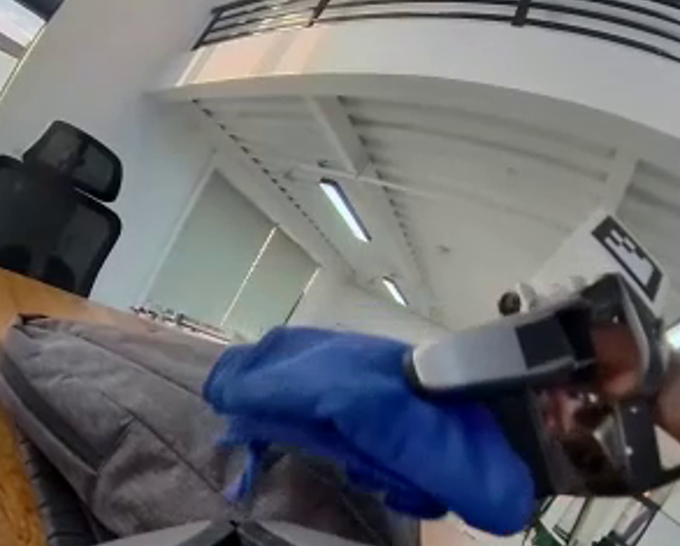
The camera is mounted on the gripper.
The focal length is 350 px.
Judging from the image, how far is point 469,228 from point 77,198?
1) 12.46 metres
2) 1.69 metres
3) 3.29 metres
4) 6.40 metres

3

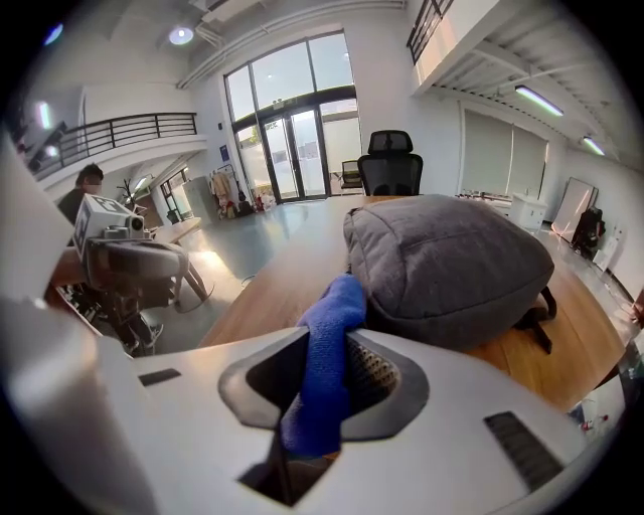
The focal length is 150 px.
Judging from the image, how far is point 249,128 from point 277,275?
1) 5.20 metres
2) 1.40 metres
3) 2.70 metres

1

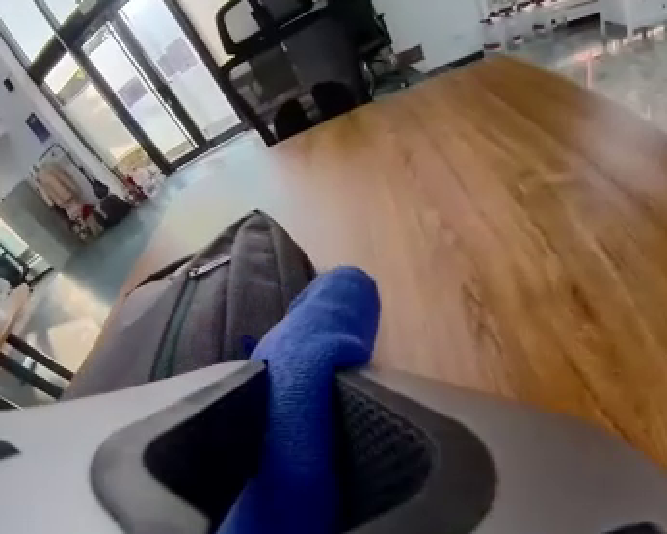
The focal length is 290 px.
Judging from the image, how far is point 214,4 from point 116,122?
1) 3.35 metres
2) 1.58 metres
3) 2.30 metres

3

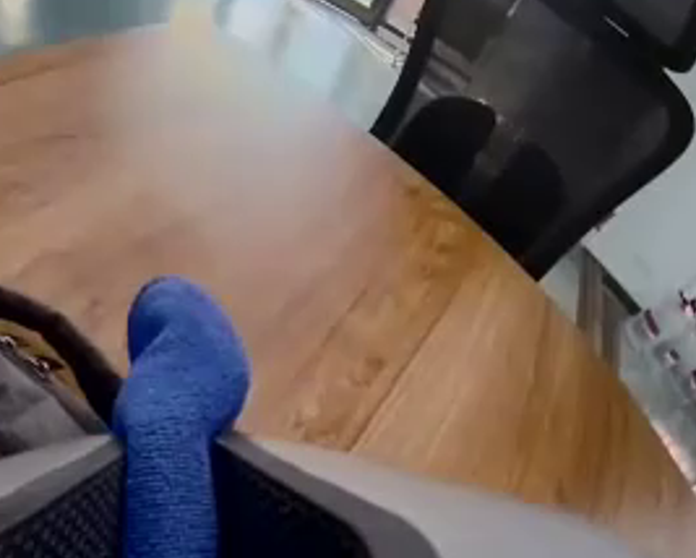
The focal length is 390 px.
Judging from the image, how far is point 530,105 from point 400,400?
1) 2.13 metres
2) 0.63 metres
3) 1.16 metres
4) 0.34 metres

2

